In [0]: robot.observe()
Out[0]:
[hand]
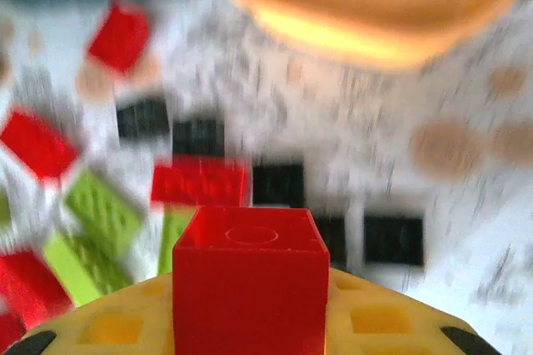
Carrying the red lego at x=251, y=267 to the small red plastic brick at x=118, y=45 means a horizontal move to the left in the frame.
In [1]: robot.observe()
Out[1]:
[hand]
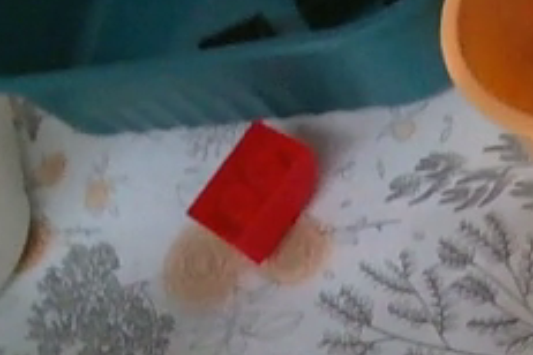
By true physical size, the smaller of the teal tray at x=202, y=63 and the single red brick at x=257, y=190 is the single red brick.
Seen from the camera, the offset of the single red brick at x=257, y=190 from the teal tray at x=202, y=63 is 1.8 cm right, 4.5 cm down and 2.0 cm forward.
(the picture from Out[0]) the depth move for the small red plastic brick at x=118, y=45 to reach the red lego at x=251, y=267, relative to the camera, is closer
